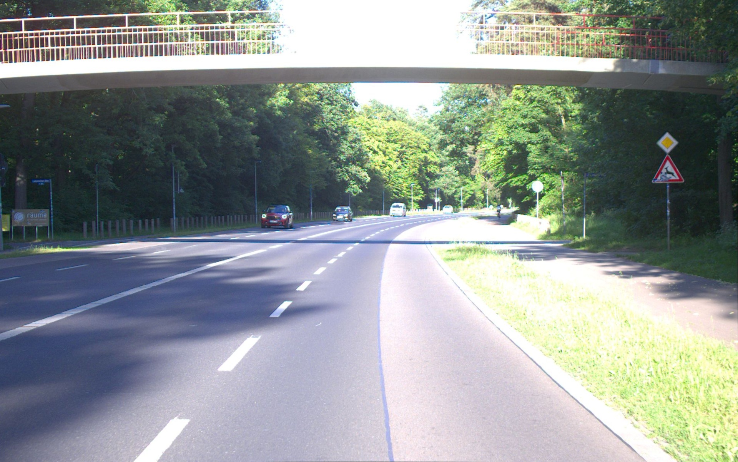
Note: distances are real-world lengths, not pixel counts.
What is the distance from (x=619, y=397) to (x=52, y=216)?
53.5 meters

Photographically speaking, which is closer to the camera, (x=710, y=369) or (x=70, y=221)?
(x=710, y=369)

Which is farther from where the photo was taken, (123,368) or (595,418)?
(123,368)

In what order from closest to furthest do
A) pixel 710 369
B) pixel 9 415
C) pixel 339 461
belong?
pixel 339 461 < pixel 9 415 < pixel 710 369

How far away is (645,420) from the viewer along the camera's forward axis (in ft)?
31.7

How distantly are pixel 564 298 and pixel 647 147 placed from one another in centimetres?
3047

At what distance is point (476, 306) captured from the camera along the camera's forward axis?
822 inches

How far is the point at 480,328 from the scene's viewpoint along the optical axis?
17035 millimetres

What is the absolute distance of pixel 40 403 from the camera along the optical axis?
10235 millimetres

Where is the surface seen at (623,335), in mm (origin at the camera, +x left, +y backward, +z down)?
(-2852, -14606, 1204)

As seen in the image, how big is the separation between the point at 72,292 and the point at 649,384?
44.8ft

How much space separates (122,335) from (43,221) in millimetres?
47508

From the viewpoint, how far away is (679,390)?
10795 mm

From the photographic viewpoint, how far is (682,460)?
819cm

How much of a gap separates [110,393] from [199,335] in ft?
15.9

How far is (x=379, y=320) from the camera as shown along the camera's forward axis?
17836 mm

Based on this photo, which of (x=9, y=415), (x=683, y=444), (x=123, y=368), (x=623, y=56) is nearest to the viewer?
(x=683, y=444)

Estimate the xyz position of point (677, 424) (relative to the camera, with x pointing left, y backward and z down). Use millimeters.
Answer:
(-2210, -9377, 1395)

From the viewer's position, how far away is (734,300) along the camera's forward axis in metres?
20.9

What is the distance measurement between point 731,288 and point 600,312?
25.0 ft

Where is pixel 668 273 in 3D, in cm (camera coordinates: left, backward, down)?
(-660, -2884, 104)

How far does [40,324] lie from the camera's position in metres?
16.7

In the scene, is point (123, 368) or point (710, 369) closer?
point (710, 369)
